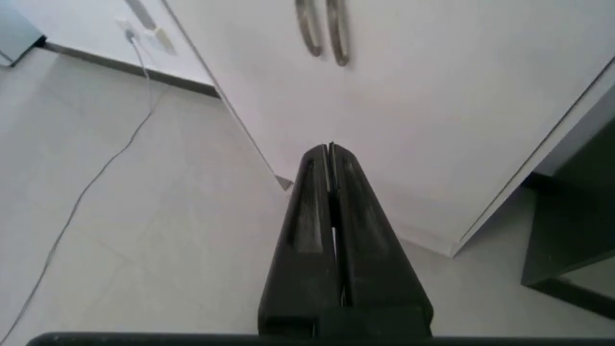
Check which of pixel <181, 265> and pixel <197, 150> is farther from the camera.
pixel <197, 150>
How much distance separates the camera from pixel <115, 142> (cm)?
145.4 cm
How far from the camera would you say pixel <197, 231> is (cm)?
115.2 cm
